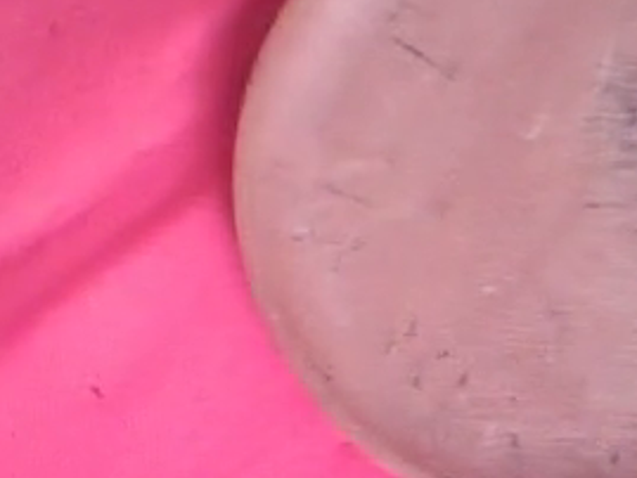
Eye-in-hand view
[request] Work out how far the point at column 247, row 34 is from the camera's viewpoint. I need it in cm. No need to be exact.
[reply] 27 centimetres
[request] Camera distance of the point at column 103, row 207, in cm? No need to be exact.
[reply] 27 centimetres
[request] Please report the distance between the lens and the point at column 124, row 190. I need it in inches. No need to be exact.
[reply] 11 inches
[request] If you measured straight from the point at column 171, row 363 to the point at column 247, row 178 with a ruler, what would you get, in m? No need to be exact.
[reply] 0.05 metres
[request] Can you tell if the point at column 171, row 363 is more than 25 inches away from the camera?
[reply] no
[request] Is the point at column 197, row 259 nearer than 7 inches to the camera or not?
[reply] no
